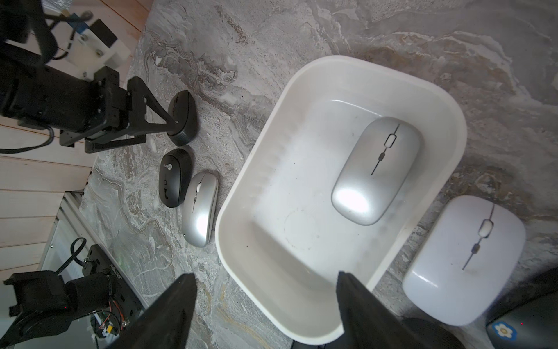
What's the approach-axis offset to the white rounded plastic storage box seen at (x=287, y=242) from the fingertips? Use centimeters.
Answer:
13 centimeters
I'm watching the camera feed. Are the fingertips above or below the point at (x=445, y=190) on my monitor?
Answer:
below
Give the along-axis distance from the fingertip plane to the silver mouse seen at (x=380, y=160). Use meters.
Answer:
0.13 meters
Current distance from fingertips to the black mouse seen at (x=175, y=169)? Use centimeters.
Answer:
28 centimeters
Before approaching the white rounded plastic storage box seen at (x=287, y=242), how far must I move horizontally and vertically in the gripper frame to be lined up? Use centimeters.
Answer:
right by 2 centimeters, then down by 11 centimeters
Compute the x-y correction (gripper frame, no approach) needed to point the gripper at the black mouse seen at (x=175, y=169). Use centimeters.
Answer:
left by 16 centimeters, then down by 5 centimeters
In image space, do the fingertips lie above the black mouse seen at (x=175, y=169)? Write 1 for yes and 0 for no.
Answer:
0
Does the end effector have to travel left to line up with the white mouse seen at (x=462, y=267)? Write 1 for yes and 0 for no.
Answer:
0
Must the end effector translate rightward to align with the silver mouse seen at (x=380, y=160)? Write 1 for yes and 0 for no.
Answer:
1
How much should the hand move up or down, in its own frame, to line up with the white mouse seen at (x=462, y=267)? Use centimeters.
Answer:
down by 6 centimeters
